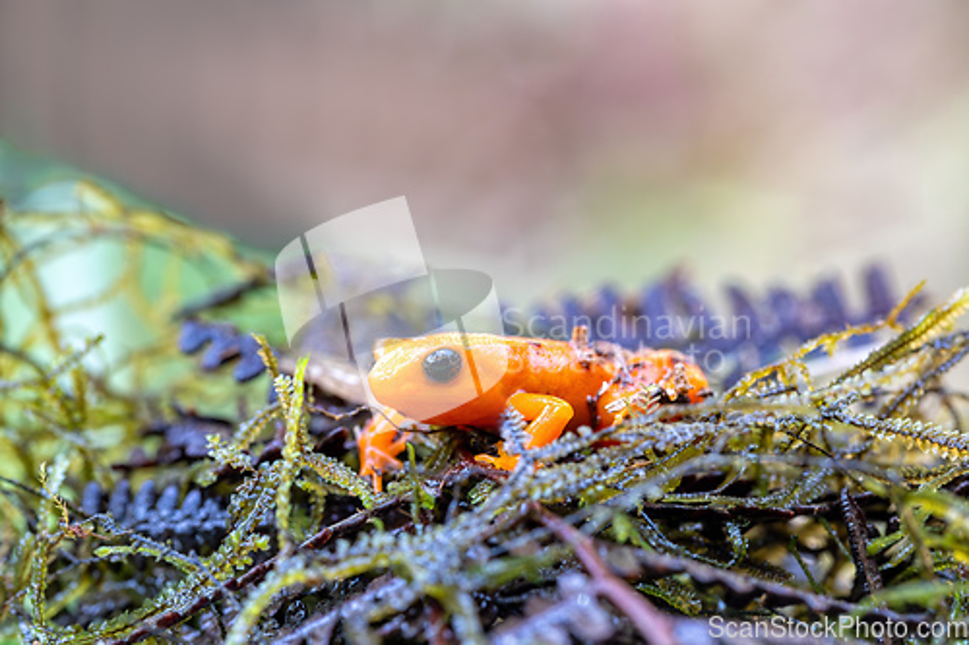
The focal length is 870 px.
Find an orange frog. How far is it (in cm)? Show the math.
Location: (520, 386)
Edges: (376, 398), (702, 374)
Span in pixels = sqrt((702 - 376)^2 + (398 - 374)^2) = 327 px
Actual span ≈ 2.2 cm
Depth = focal length * actual span / span in pixels = 870 * 2.2 / 327 = 5.9 cm
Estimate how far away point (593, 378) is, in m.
0.062
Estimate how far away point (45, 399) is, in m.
0.070
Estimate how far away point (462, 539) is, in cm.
4.2
